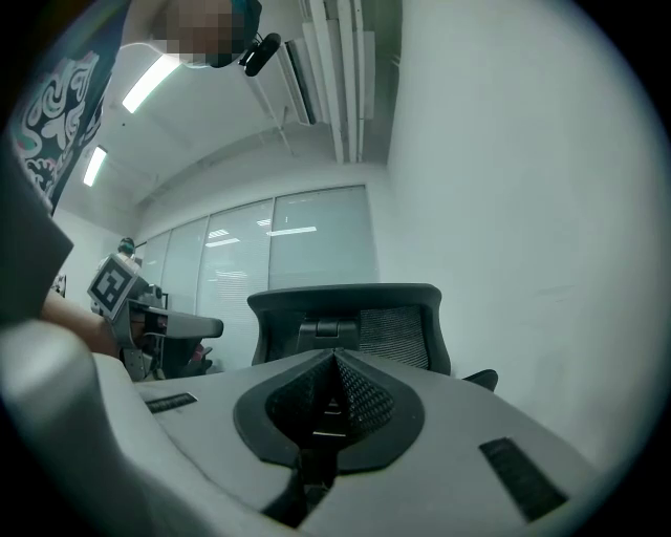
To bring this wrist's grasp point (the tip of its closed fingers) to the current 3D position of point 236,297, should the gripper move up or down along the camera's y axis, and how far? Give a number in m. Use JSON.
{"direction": "down", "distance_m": 0.276}

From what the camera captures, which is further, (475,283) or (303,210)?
(303,210)

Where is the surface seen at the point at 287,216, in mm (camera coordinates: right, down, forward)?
(-518, -531, 1613)

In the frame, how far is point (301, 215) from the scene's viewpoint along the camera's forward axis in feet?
5.235

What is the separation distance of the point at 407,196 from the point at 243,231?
1716mm

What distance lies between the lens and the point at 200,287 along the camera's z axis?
5.152 feet

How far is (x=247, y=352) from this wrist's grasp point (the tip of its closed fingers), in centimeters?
174.5

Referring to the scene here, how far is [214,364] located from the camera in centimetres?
136.7

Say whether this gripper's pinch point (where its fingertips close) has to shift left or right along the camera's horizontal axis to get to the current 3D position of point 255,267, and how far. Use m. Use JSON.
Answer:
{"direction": "left", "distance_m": 0.832}

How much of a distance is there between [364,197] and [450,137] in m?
1.101

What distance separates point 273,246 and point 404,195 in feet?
4.366

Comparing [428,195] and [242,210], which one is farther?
[242,210]

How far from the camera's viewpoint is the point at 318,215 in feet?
5.157

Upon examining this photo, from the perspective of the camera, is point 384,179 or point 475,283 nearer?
point 475,283

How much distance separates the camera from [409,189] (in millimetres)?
1081

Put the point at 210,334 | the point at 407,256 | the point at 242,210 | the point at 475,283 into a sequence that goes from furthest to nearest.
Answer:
the point at 242,210 → the point at 407,256 → the point at 475,283 → the point at 210,334

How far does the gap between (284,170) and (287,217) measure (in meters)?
0.699

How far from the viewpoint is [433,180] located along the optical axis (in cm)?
72.1

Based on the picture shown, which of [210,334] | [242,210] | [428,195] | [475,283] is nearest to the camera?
[210,334]

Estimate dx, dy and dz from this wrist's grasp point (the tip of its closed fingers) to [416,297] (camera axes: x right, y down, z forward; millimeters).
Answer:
(99, -17, 61)

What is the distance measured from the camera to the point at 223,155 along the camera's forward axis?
1.868 m

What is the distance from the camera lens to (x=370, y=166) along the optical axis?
1.631 metres

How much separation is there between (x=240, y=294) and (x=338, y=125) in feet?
6.379

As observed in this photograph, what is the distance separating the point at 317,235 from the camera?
60.10 inches

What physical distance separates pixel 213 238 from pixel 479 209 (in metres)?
2.428

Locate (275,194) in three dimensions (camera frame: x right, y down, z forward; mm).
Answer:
(-709, -833, 1683)

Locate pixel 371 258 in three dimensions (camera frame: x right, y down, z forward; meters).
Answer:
(0.322, -0.070, 1.417)
